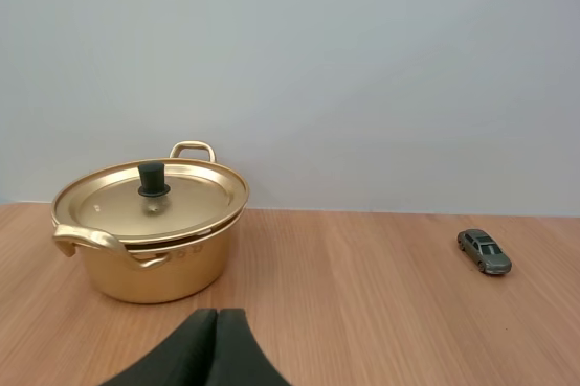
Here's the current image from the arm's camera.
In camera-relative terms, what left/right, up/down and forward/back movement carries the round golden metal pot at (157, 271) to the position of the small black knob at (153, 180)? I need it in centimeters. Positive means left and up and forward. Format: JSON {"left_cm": 1, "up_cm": 7, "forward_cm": 3}
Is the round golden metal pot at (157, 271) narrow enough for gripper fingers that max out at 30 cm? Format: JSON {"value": true}
